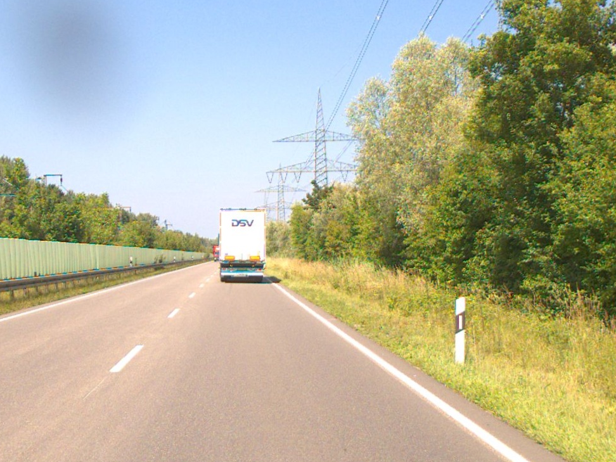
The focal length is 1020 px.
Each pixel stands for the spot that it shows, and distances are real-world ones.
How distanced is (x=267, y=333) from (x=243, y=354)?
4.25m

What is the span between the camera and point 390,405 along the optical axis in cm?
1078

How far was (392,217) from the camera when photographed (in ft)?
159

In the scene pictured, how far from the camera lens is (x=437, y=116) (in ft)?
145

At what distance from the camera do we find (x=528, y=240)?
1002 inches

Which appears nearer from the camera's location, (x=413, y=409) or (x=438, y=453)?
(x=438, y=453)

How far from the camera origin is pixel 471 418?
32.7ft

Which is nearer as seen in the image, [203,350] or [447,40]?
[203,350]

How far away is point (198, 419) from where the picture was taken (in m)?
9.55

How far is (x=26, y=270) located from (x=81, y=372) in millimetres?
21350

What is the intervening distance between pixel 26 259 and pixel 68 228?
80.8ft

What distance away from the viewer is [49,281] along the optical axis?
36171 millimetres

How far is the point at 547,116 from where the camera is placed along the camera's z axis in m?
24.5

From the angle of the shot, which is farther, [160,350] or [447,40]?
[447,40]

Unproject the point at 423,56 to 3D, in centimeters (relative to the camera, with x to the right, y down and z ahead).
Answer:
(510, -741, 4594)

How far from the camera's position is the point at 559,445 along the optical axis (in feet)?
27.7

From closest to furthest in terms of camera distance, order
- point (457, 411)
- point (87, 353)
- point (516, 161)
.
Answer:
1. point (457, 411)
2. point (87, 353)
3. point (516, 161)

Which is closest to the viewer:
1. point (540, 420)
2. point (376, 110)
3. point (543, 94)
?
point (540, 420)

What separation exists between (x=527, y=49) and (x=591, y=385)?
1382 centimetres

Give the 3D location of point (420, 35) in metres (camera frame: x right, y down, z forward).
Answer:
(4.98, -8.31, 46.03)

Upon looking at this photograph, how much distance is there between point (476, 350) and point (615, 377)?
185 inches

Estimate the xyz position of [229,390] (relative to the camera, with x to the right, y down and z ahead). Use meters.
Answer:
(-0.91, 1.75, 11.76)

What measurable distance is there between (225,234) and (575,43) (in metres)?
32.9
